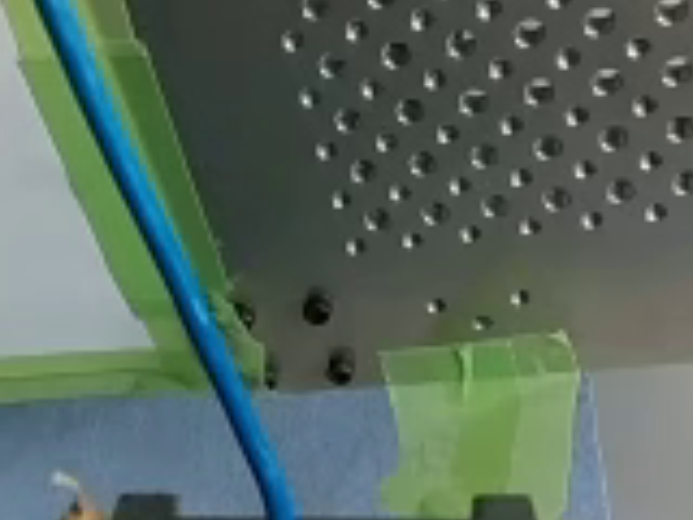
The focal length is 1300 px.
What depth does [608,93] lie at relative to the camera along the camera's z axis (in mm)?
403

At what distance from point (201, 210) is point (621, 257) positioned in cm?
14.4

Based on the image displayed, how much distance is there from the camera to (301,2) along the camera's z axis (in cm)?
39.7

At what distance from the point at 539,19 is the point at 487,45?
0.017 m

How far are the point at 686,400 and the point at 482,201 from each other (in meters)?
0.281

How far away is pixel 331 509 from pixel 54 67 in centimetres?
30.2

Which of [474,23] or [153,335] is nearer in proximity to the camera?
[474,23]

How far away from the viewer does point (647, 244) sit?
1.431 feet

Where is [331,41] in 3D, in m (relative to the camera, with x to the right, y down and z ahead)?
(-0.005, -0.066, 0.404)

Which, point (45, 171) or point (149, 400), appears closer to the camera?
point (45, 171)

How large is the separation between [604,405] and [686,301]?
231mm

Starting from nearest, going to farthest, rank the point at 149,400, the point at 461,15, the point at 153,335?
the point at 461,15, the point at 153,335, the point at 149,400

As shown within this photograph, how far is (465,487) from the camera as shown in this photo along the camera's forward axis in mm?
478

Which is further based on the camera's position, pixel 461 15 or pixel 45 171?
pixel 45 171

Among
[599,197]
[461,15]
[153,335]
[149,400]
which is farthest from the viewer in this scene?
[149,400]

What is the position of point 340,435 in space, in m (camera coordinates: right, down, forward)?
(-0.003, 0.084, 0.619)

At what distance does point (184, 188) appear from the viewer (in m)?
0.449

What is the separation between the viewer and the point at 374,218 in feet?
1.460

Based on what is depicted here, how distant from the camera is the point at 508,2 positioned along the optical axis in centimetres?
38.8

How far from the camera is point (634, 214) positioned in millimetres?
429

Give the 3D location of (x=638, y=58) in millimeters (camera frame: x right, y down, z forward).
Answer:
(86, -59, 394)

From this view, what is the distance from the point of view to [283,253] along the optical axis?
1.512ft

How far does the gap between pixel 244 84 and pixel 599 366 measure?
0.545ft
